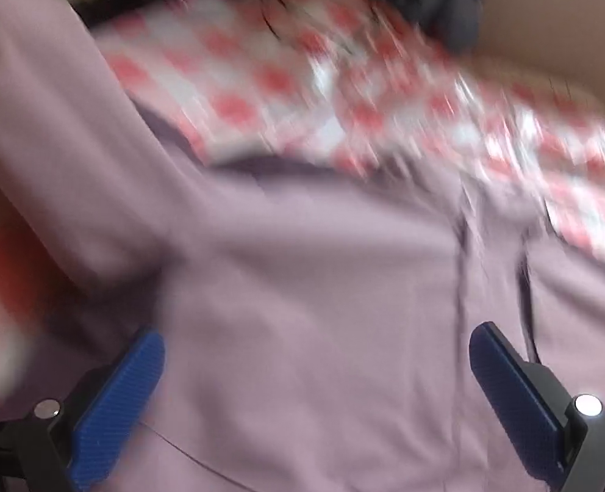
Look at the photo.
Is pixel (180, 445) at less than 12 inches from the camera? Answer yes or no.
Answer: yes
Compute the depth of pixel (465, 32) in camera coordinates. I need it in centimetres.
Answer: 72.5 centimetres
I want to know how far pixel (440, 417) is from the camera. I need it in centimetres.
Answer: 21.5 centimetres
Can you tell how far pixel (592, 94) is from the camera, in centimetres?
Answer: 71.7 centimetres
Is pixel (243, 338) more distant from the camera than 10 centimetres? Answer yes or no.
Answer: yes
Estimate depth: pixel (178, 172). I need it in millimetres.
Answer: 222 millimetres
